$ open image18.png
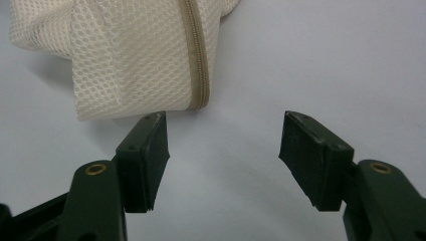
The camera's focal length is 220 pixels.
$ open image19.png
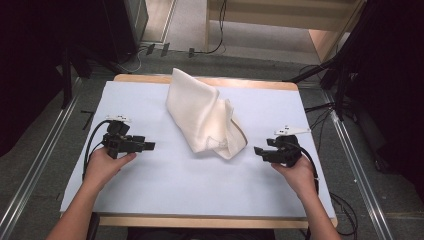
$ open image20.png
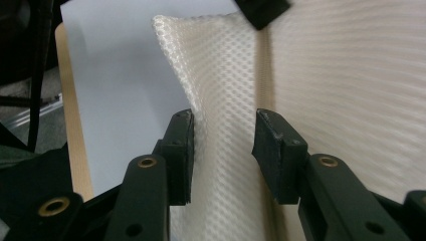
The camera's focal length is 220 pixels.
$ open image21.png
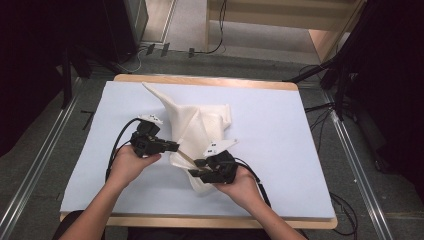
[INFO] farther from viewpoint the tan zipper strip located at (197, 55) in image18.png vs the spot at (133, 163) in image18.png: The tan zipper strip located at (197, 55) in image18.png
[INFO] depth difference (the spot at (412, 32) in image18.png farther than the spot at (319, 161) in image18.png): 11.2 cm
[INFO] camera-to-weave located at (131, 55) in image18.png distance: 13.5 cm
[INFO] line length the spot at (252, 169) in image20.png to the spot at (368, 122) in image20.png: 7.0 cm
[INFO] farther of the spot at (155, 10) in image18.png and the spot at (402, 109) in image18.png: The spot at (402, 109) in image18.png
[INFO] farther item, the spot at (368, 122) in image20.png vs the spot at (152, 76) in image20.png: The spot at (152, 76) in image20.png
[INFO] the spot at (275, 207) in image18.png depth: 13.5 cm
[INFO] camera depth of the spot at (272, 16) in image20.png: 11.3 cm
